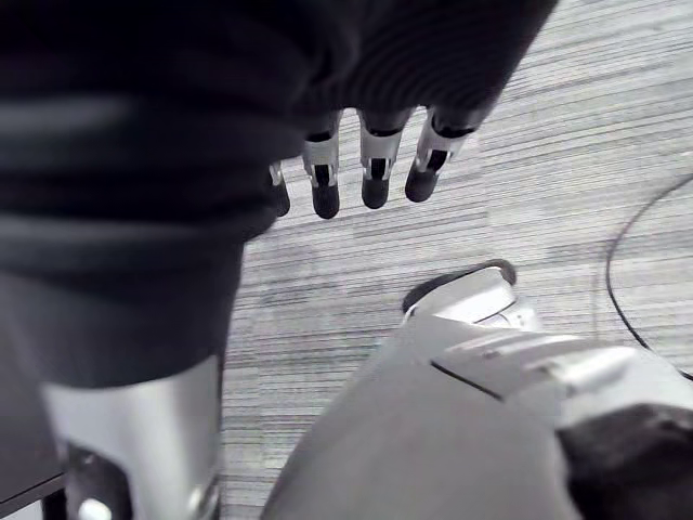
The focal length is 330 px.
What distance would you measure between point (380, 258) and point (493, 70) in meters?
0.555

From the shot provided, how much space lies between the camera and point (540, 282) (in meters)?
0.536

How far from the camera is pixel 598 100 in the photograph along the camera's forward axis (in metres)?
0.521

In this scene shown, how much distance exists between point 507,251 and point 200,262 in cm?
58.9

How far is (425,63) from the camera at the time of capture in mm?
65

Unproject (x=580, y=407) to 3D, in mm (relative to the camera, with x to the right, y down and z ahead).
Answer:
(71, 39, 94)

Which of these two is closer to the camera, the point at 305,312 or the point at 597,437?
the point at 597,437

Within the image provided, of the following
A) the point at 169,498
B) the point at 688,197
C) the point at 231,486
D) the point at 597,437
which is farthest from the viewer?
the point at 231,486

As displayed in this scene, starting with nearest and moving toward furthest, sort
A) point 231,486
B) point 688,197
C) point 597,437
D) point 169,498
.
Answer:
point 169,498 < point 597,437 < point 688,197 < point 231,486

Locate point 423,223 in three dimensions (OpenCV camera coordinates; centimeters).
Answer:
(16.0, -9.0, 60.1)

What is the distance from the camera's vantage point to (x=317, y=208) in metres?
0.188

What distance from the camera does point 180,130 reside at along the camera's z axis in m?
0.043

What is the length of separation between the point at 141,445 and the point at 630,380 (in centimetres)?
13.6

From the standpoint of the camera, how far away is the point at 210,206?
0.051 m

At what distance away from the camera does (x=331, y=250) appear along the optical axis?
656 millimetres

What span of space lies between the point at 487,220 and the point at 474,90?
1.777 ft

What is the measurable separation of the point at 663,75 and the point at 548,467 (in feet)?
2.340

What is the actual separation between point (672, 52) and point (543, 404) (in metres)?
0.718

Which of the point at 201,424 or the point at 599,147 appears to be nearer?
the point at 201,424

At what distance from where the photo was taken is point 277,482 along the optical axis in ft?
0.346

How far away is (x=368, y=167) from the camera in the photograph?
0.164 m

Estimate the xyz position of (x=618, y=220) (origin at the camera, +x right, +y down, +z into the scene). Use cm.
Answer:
(43.7, -8.1, 50.5)

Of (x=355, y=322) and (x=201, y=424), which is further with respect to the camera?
(x=355, y=322)
